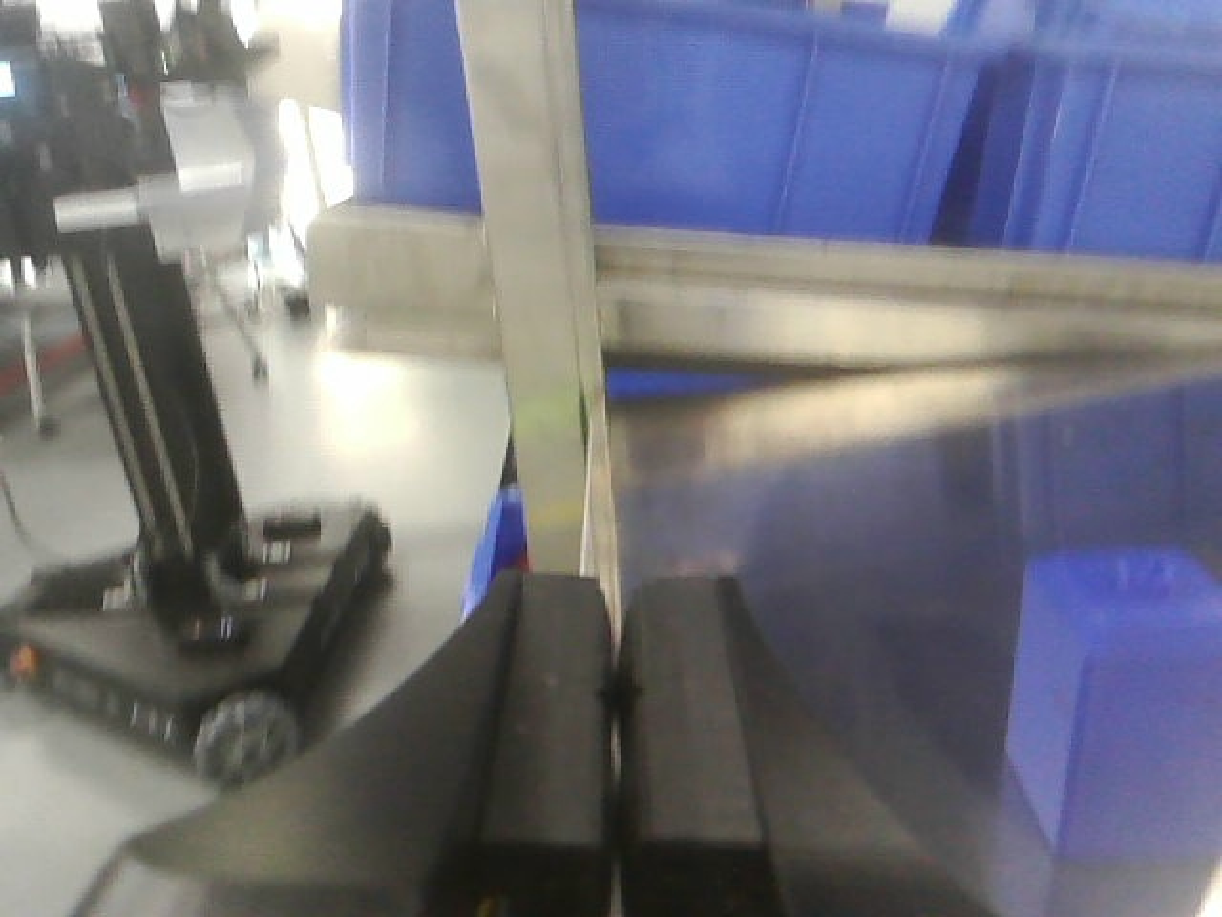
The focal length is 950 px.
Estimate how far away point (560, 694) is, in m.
0.09
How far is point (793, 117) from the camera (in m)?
0.66
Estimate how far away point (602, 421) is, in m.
0.56
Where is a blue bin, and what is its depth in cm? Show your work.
Pixel: (1104, 132)
Edge pixels: (1095, 253), (1108, 45)
Size in the image = sqrt((1108 - 1095)**2 + (253 - 45)**2) = 208 px
Actual size ~ 13.5 cm
Depth = focal length * actual size / size in the image = 950 * 13.5 / 208 = 61.7 cm
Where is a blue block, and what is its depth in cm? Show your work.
Pixel: (1114, 744)
Edge pixels: (1114, 551), (1114, 856)
Size in the image = 856 - 551 = 305 px
Actual size ~ 8.0 cm
Depth = focal length * actual size / size in the image = 950 * 8.0 / 305 = 24.9 cm
